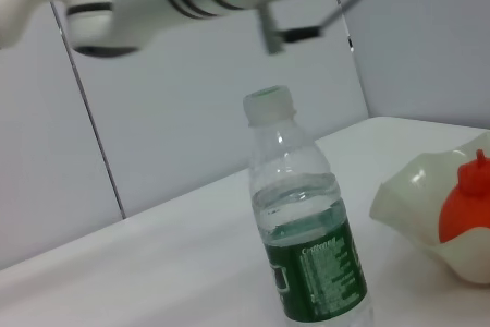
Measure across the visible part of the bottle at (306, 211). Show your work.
Real size ≈ 5.7 cm
Edge pixels: (258, 225), (342, 202)
Size in pixels = √((342 - 258)² + (225 - 202)²) = 87 px
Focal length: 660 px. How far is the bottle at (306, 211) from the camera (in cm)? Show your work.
Depth = focal length × real size / size in pixels = 660 × 5.7 / 87 = 43.2 cm
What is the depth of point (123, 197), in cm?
86.9
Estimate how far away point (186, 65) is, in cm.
89.8
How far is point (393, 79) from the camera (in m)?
0.957
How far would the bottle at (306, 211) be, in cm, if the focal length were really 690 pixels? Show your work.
Depth = focal length × real size / size in pixels = 690 × 5.7 / 87 = 45.2 cm
